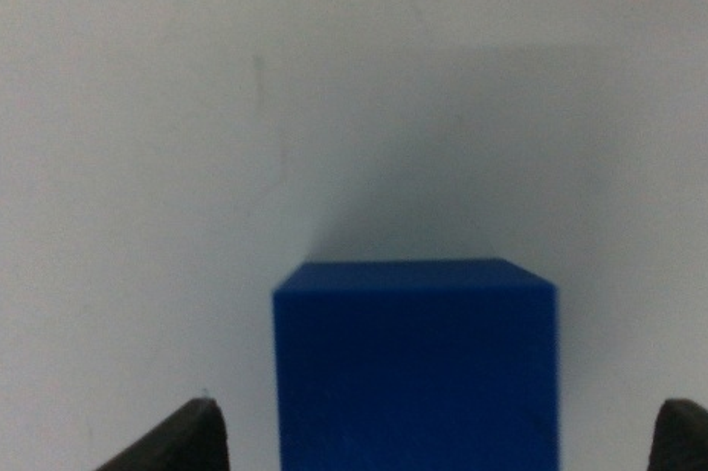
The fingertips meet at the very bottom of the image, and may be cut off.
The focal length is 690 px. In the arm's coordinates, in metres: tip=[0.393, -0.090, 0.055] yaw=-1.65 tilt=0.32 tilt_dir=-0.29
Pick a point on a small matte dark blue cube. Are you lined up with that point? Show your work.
Small matte dark blue cube: at (417, 401)
Where the gripper would land: (433, 460)
Offset right in the image ≈ -0.004 m
Offset up in the image ≈ 0.012 m
Image right, in the arm's axes = (cos(yaw), sin(yaw)) = (cos(-1.65), sin(-1.65)) = (-0.079, -0.997)
Image up, in the arm's axes = (-sin(yaw), cos(yaw)) = (0.997, -0.079)
Move = offset right × image right + offset up × image up = -0.004 × (-0.079, -0.997) + 0.012 × (0.997, -0.079) = (0.012, 0.003) m
New position = tip + move = (0.393, -0.090) + (0.012, 0.003) = (0.405, -0.087) m
Distance to move = √(0.012² + 0.003²) = 0.012 m
Lined up (within 0.02 m)? 0.012 < 0.02, so yes
